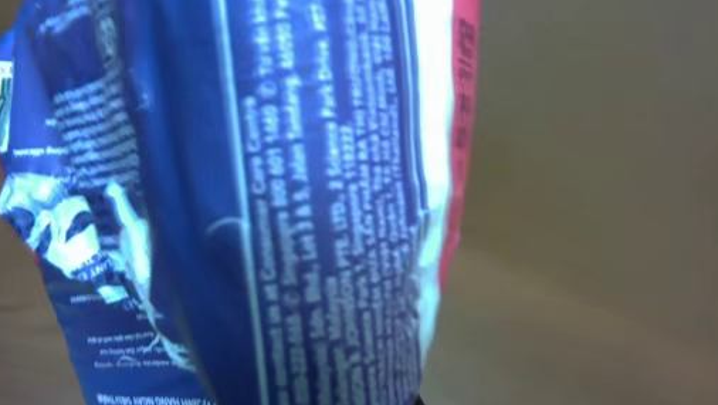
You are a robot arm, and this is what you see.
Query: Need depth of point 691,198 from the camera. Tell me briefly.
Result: The depth is 42.5 centimetres.
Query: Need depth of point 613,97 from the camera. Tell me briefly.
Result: The depth is 37.4 centimetres.
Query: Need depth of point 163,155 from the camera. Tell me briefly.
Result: The depth is 5.9 centimetres.
